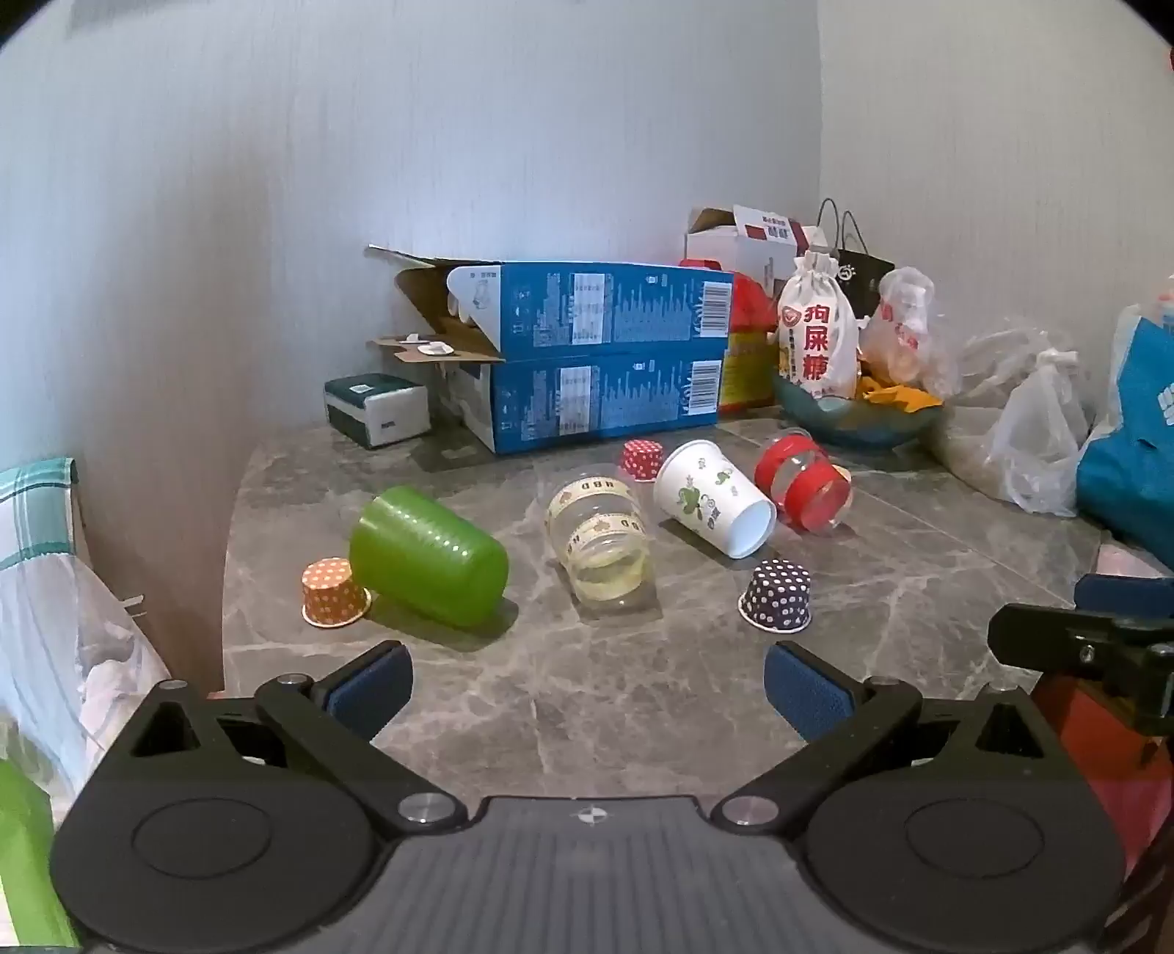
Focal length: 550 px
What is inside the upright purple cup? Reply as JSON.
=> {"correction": "There is no upright purple cup; the large plastic cup lying on its side is green."}
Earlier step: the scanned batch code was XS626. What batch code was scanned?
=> The scanned batch code was XS626.
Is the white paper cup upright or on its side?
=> On its side
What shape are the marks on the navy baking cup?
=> Round dots
I'm wondering how far the upside-down purple dotted paper cup located at (776, 595) is from the snack bowl located at (859, 419). (in centimeters)
=> about 36.4cm
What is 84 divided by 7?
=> 84 divided by 7 is 12.
